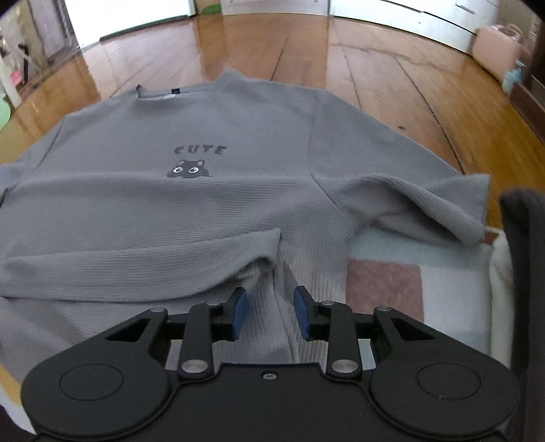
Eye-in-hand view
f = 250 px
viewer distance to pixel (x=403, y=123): 29 centimeters
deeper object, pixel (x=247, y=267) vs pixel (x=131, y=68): pixel (x=131, y=68)
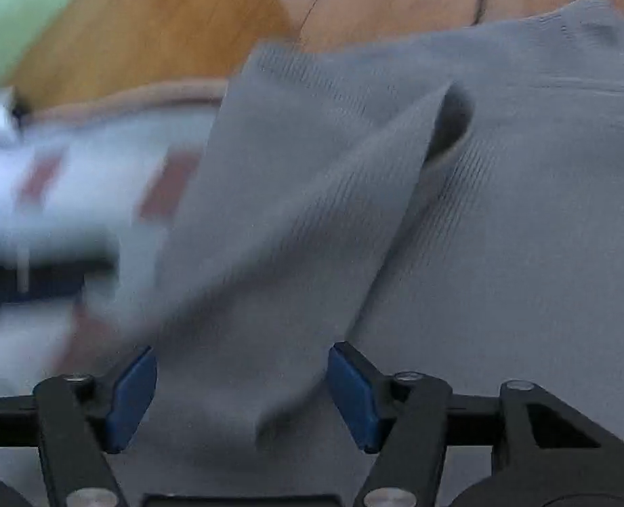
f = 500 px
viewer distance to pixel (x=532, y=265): 17 centimeters
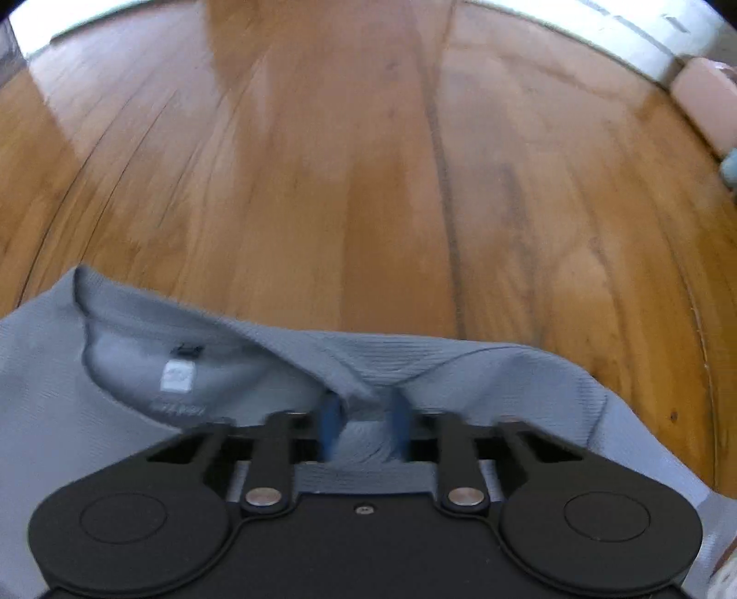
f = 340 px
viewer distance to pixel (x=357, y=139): 20 centimeters
